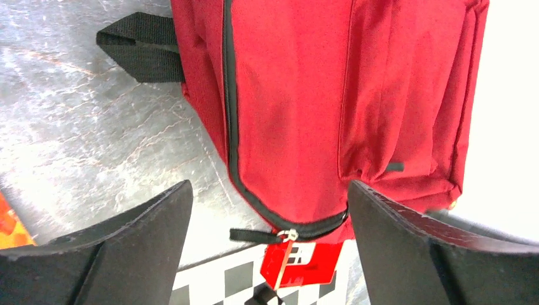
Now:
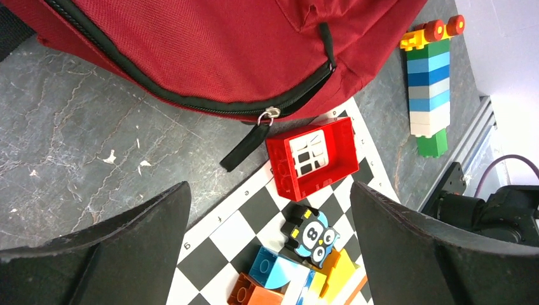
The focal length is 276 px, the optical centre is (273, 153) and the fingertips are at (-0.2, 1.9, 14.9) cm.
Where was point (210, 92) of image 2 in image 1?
[264, 197]
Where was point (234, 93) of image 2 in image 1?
[279, 208]
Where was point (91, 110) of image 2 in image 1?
[170, 146]
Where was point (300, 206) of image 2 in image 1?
[269, 290]
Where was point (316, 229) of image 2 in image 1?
out of view
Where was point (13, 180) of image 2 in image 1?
[84, 174]
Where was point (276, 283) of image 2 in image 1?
out of view
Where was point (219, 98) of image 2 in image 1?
[267, 204]
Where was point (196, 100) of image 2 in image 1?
[252, 197]
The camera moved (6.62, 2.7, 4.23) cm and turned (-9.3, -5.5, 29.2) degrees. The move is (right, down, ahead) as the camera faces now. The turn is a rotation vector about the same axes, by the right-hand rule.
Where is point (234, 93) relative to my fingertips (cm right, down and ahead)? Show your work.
Same point in image 1: (279, 208)
Lens distortion: small
Corrected for the turn = (279, 208) rotated by (9.3, 5.5, -29.2) degrees = (319, 148)
Disparity in x = 319 − 234 = 85 px
Pixels from centre = 319 − 273 = 46 px
Depth = (focal length × move right − pixels from centre × move ahead) / disparity = (276 × 6.62 − 46 × 4.23) / 85 = (1827.12 − 194.58) / 85 = 1632.54 / 85 = 19.2 cm
Right of the camera = (x − centre x) × depth / focal length = (234 − 273) × 19.2 / 276 = -2.7 cm
Down from the camera = (y − centre y) × depth / focal length = (93 − 153) × 19.2 / 276 = -4.2 cm
From the fingertips = (right, down, depth) − fingertips = (-2.7, -4.2, 19.2) − (-0.2, 1.9, 14.9) = (-2.5, -6.1, 4.3) cm
Between the fingers? no
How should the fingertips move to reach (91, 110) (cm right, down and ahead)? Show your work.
Same point in image 1: (170, 146)
Lens distortion: small
Corrected for the turn = (170, 146) rotated by (9.3, 5.5, -29.2) degrees = (196, 147)
Disparity in x = 196 − 91 = 105 px
Pixels from centre = 196 − 273 = -77 px
Depth = (focal length × move right − pixels from centre × move ahead) / disparity = (276 × 6.62 − (-77) × 4.23) / 105 = (1827.12 − (-325.71)) / 105 = 2152.83 / 105 = 20.5 cm
Right of the camera ≈ -13.7 cm
Down from the camera ≈ -3.3 cm
From the fingertips = (right, down, depth) − fingertips = (-13.7, -3.3, 20.5) − (-0.2, 1.9, 14.9) = (-13.5, -5.2, 5.6) cm
Between the fingers? no
